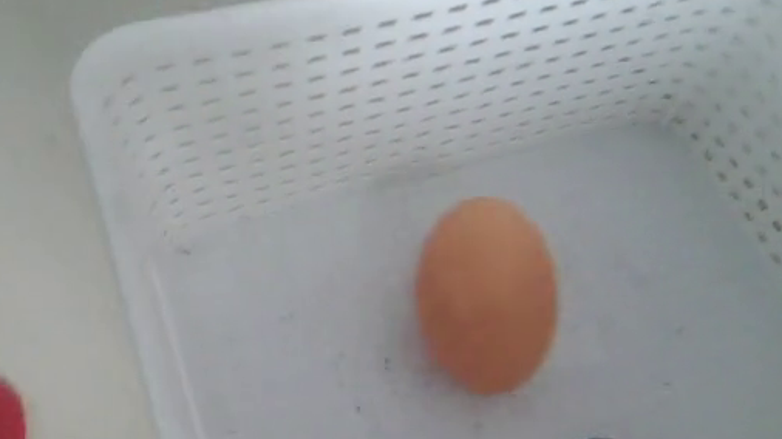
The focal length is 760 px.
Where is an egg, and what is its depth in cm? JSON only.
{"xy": [486, 294], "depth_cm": 21.8}
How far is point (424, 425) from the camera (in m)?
0.236
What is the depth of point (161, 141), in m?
0.201
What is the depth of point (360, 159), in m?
0.244
